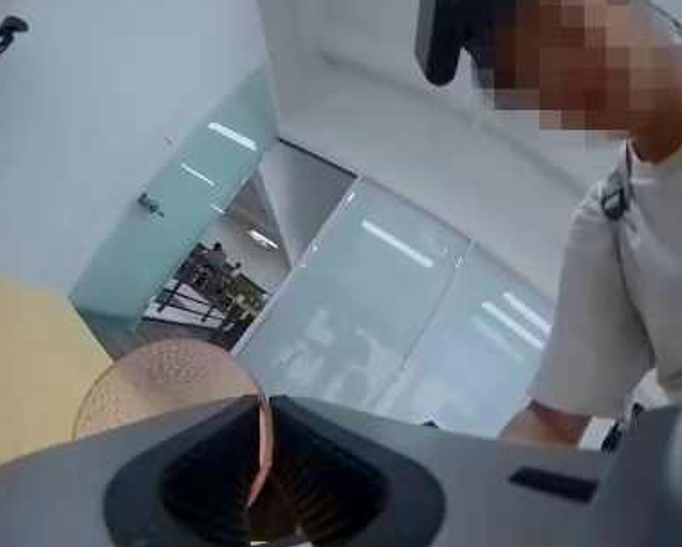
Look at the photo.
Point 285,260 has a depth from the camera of 171.7 in.
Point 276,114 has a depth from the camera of 87.1 in.
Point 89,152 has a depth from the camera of 34.6 in.
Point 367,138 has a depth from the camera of 97.1 in.
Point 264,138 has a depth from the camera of 88.1 in.
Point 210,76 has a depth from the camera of 52.6 in.
